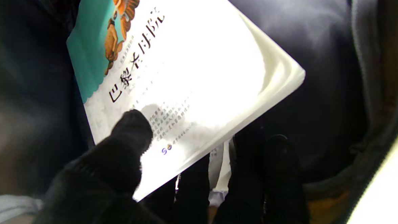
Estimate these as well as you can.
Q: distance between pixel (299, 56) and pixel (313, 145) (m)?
It's about 0.059 m.

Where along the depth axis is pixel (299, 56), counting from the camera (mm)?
The camera is 125 mm from pixel (299, 56).

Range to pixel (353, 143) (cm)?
I'd say 11.5 cm.

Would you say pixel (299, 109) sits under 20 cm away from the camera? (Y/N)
Y

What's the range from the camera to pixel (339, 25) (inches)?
Approximately 4.5 in.

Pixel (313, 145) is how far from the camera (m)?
Around 0.126 m.

